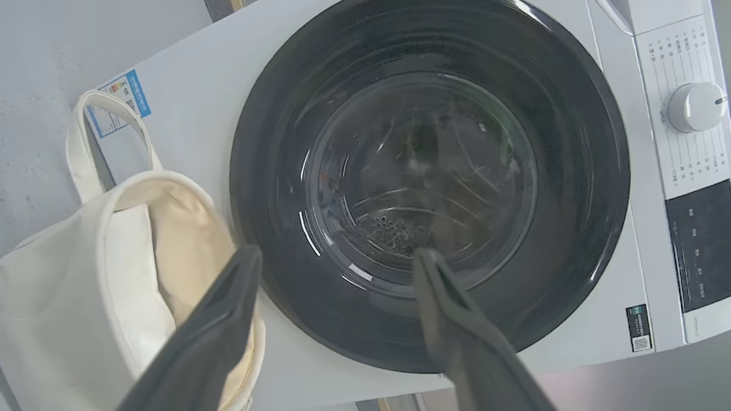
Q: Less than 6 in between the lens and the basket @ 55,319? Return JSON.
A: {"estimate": false}
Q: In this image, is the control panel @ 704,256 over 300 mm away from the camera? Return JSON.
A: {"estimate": true}
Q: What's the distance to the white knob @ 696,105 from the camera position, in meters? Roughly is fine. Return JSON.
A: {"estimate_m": 0.43}
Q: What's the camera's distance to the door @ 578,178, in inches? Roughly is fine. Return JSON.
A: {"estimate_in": 17}
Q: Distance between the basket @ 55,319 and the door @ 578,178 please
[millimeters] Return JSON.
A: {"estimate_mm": 569}
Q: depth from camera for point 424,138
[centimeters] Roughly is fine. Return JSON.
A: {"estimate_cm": 51}
